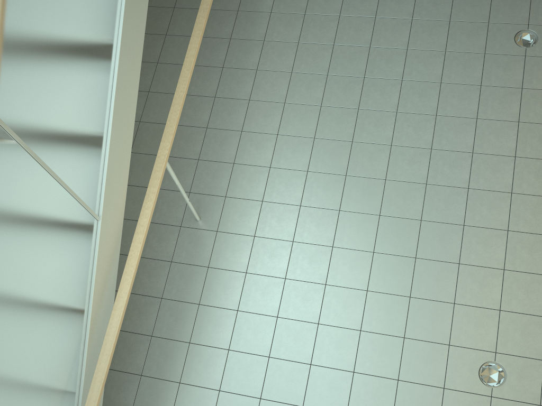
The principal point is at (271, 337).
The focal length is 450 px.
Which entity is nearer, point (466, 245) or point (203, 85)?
point (466, 245)

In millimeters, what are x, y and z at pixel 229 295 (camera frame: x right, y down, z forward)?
(-328, -334, 3599)

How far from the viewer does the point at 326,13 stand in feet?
13.5

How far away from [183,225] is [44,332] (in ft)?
5.96

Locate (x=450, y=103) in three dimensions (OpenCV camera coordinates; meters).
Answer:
(1.50, -1.96, 3.75)

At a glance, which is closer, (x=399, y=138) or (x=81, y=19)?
(x=81, y=19)

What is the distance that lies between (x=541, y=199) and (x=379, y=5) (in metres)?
2.32

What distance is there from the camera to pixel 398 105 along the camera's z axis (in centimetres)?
381

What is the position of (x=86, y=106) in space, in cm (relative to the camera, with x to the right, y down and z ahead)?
(-95, -119, 232)

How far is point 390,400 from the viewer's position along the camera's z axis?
325 cm

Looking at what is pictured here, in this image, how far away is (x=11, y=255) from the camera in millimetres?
1989

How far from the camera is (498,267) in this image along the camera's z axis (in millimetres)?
3382

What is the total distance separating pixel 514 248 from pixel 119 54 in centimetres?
297

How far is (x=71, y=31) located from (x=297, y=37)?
2.65 metres

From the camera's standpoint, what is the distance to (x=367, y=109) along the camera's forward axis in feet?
12.6

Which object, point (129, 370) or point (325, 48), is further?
point (325, 48)

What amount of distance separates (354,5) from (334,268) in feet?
8.43

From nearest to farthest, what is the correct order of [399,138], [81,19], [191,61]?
[81,19] → [191,61] → [399,138]

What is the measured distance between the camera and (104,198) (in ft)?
8.47

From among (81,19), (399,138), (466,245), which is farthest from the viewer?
(399,138)

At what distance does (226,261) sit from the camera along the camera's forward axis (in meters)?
3.67

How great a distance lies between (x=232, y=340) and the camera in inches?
138

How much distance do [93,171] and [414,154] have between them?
2534 mm
